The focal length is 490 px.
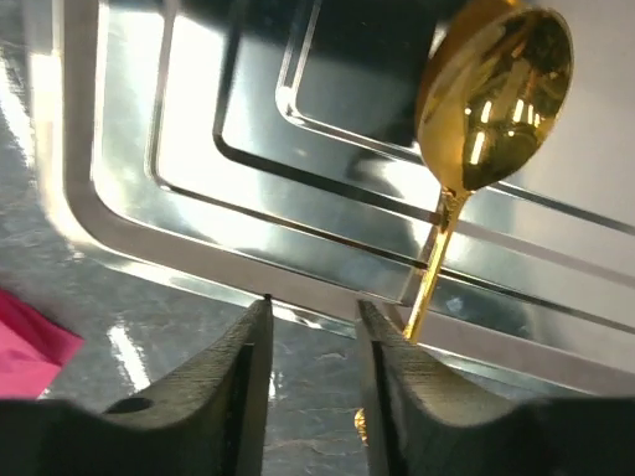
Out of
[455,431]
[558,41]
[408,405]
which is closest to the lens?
[455,431]

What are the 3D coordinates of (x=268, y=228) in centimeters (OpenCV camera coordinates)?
(-2.1, -0.4, 20.4)

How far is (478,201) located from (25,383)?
0.860 ft

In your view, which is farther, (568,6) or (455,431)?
(568,6)

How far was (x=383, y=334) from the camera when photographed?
0.110 metres

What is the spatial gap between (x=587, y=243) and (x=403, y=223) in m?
0.074

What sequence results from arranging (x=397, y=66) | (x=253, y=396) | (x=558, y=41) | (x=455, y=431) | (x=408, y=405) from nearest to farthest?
(x=455, y=431) < (x=408, y=405) < (x=253, y=396) < (x=558, y=41) < (x=397, y=66)

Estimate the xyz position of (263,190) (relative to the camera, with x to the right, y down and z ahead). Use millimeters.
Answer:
(-22, -19, 195)

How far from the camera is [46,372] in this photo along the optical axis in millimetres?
264

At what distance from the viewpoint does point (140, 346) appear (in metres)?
0.254

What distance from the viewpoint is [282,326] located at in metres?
0.235

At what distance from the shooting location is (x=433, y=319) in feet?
0.717

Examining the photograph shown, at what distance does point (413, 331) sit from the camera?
0.207 metres

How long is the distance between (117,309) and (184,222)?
2.73 inches

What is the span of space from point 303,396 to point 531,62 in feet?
0.645

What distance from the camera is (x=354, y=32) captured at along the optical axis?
160mm

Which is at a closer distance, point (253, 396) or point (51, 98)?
point (253, 396)

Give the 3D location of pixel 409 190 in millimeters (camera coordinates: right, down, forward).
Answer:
(36, -18, 188)

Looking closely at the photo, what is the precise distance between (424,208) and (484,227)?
25 millimetres

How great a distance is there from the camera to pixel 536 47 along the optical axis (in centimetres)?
13.3

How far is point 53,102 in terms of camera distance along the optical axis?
177 millimetres

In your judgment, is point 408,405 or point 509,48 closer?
point 408,405

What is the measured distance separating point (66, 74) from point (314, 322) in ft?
0.459
